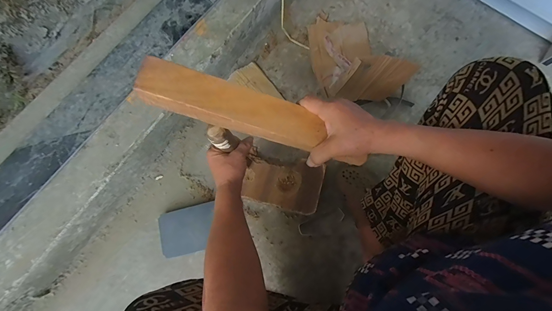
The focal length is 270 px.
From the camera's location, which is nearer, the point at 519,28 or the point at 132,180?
the point at 132,180

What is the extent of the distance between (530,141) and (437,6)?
65.4cm

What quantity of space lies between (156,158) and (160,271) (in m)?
0.259

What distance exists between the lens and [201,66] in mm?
585

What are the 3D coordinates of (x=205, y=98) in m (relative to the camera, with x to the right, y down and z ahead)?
(-0.091, -0.073, 0.347)

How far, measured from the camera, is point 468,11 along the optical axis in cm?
76.1

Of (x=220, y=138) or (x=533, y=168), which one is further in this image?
(x=220, y=138)

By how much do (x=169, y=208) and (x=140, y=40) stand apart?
381mm

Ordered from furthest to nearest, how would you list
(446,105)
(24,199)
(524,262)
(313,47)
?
(313,47), (24,199), (446,105), (524,262)

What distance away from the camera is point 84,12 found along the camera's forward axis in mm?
828

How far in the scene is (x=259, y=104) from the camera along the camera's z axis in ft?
1.177

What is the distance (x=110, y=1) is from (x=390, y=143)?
978 millimetres

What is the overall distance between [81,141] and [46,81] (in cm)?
44.8

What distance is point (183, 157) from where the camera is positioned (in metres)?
0.664

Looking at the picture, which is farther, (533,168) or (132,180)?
(132,180)

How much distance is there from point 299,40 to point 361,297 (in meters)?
0.636

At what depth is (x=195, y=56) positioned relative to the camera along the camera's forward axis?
58.9cm

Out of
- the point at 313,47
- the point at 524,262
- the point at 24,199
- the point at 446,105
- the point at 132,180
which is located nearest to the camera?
the point at 524,262

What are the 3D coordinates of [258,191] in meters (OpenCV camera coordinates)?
(-0.041, 0.083, 0.617)

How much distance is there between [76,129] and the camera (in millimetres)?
539

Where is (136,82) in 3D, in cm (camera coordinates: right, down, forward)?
(-17.4, -9.1, 33.6)

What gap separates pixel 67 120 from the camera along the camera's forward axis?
54.4cm

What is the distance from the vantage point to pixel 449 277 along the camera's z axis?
216mm
